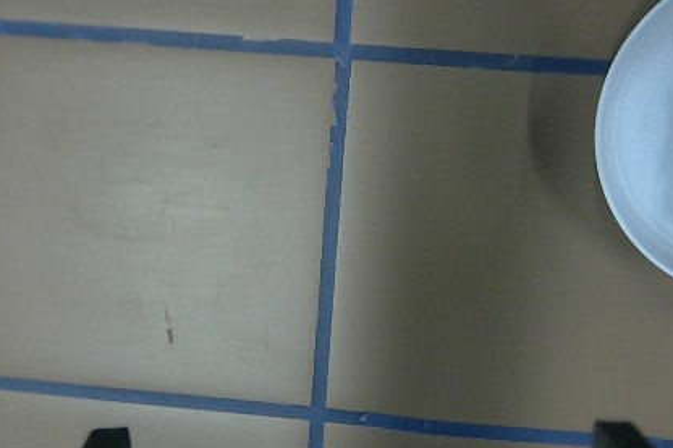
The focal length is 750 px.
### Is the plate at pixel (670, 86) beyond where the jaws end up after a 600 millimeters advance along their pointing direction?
Nope

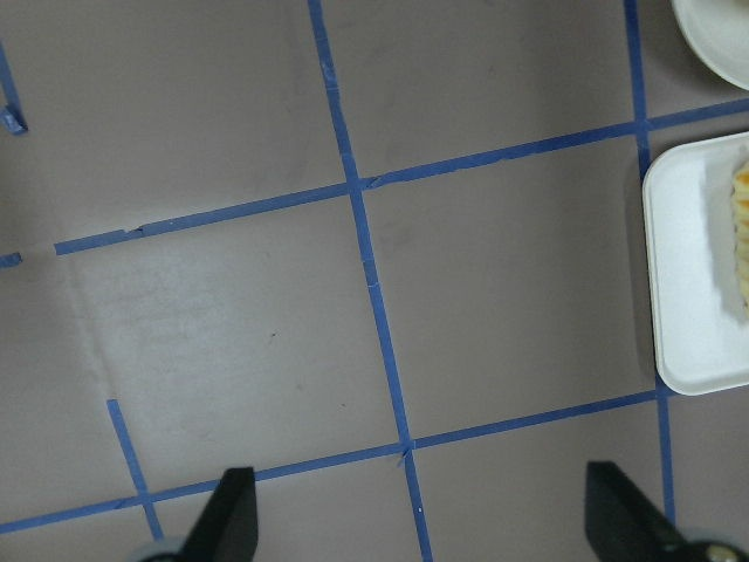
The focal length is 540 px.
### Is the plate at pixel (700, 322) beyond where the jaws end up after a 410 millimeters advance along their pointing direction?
Nope

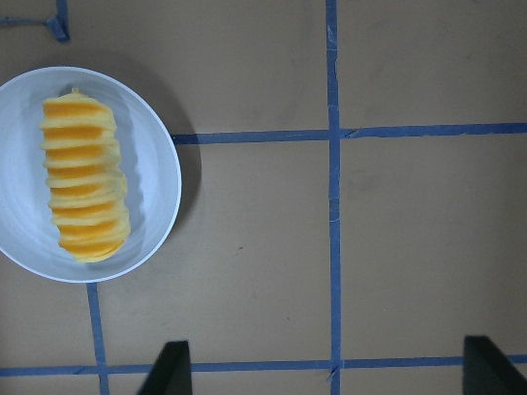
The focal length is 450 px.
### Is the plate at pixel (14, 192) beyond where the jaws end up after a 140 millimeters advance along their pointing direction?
Yep

